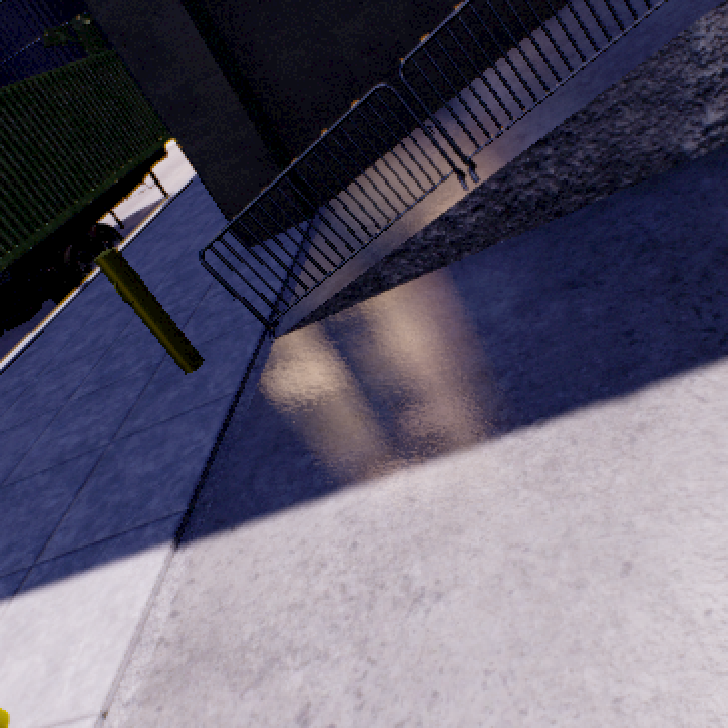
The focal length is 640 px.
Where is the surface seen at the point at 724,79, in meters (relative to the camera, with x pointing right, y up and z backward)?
(2.40, 1.88, -4.16)

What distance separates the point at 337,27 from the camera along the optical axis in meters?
7.40

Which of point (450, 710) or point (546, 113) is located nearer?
point (450, 710)

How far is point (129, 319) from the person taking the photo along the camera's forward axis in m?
8.39

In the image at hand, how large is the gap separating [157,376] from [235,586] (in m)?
3.37

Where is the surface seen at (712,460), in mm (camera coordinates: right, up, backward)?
(1352, -374, -2373)

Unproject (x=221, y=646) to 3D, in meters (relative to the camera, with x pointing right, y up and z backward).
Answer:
(-0.63, -1.28, -2.91)

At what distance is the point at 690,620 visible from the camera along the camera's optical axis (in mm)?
1939

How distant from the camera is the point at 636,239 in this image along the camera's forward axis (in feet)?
13.0

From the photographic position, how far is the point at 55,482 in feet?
17.4

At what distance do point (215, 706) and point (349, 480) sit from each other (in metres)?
1.24

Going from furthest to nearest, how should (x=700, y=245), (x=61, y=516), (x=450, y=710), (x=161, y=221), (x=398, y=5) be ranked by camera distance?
(x=161, y=221) > (x=398, y=5) > (x=61, y=516) > (x=700, y=245) > (x=450, y=710)

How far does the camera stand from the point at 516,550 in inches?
98.6

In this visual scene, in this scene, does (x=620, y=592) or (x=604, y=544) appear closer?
(x=620, y=592)

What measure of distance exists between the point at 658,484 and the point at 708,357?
2.53ft

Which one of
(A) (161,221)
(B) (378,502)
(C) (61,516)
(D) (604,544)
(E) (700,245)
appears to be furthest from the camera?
(A) (161,221)

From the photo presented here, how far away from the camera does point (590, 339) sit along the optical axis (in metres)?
3.37

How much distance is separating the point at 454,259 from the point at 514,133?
1085mm

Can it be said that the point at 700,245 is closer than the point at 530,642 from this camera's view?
No

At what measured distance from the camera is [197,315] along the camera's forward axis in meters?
7.09

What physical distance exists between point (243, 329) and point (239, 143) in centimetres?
283

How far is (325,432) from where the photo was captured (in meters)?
3.95

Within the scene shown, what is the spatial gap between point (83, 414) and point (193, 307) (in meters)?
1.74
